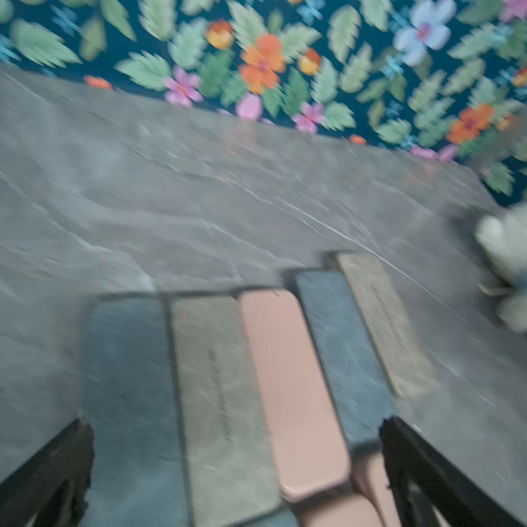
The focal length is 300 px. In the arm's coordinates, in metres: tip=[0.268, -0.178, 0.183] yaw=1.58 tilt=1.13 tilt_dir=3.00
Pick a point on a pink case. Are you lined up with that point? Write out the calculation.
Pink case: at (305, 432)
Spot straight below the gripper: (183, 465)
Gap right in the picture ≈ 0.096 m
Gap up in the picture ≈ 0.024 m
Picture right, in the arm's axes = (cos(yaw), sin(yaw)) = (cos(1.58), sin(1.58)) = (-0.009, 1.000)
Picture up, in the arm's axes = (-sin(yaw), cos(yaw)) = (-1.000, -0.009)
Move = gap right · picture right + gap up · picture up = 0.096 · (-0.009, 1.000) + 0.024 · (-1.000, -0.009) = (-0.025, 0.096) m
Goal = tip + move = (0.268, -0.178) + (-0.025, 0.096) = (0.243, -0.082) m
Length of the move = √((-0.025)² + 0.096²) = 0.099 m
Lined up (within 0.02 m)? 0.099 ≥ 0.02, so no
